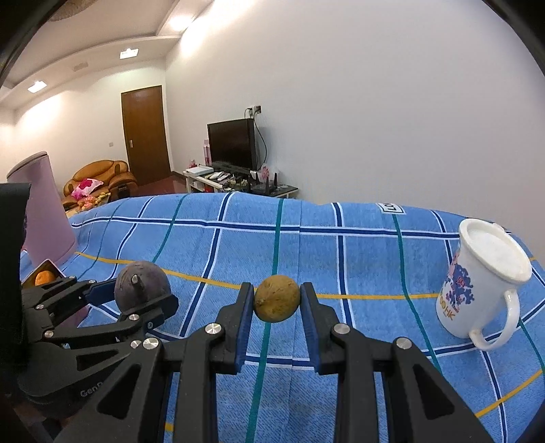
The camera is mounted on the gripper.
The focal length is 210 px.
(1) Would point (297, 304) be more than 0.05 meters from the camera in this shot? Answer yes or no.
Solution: Yes
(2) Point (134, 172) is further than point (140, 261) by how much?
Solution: Approximately 3.2 meters
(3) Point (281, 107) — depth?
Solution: Approximately 1.4 meters
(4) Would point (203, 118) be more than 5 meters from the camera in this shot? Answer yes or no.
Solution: No
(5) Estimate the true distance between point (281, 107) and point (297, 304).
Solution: Approximately 1.6 meters
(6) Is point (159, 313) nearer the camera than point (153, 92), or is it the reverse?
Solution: Point (159, 313)
